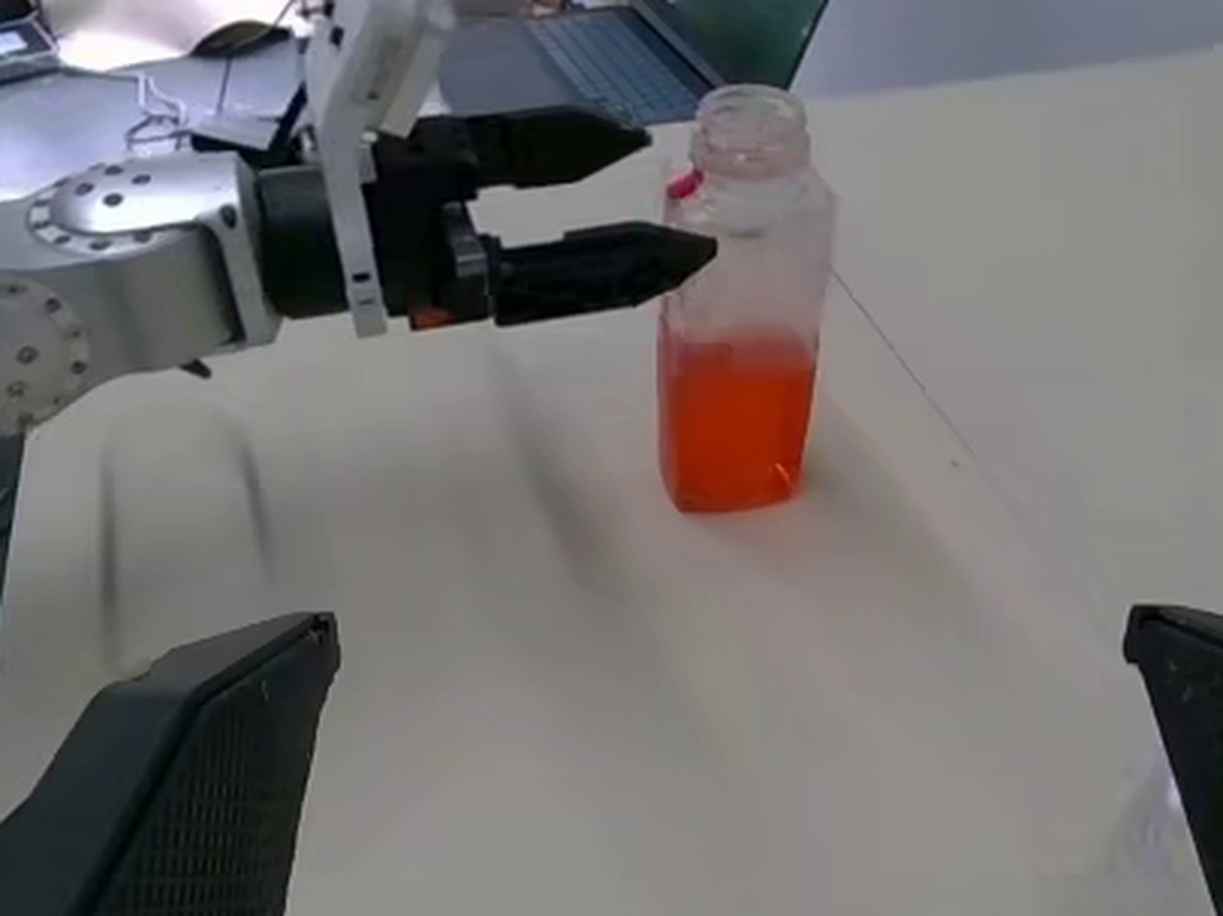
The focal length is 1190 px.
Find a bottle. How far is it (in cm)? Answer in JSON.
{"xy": [742, 323], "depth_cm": 41.0}
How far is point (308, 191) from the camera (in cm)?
37.9
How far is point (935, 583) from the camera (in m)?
0.447
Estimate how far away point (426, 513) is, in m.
0.470
